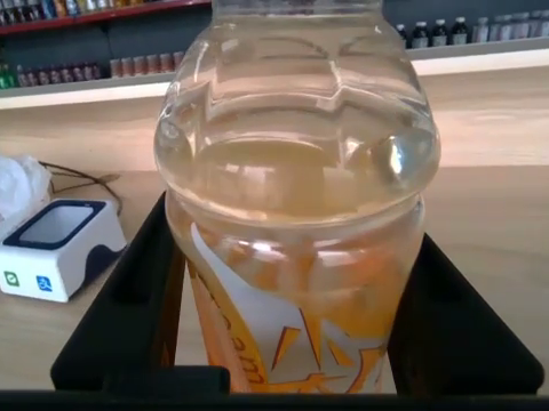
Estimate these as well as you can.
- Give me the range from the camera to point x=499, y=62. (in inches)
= 16.9
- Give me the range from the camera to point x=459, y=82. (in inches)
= 20.3
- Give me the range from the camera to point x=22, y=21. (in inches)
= 69.1
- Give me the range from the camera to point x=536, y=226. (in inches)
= 16.7
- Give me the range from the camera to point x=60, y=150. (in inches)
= 28.8
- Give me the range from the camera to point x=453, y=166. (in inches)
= 22.6
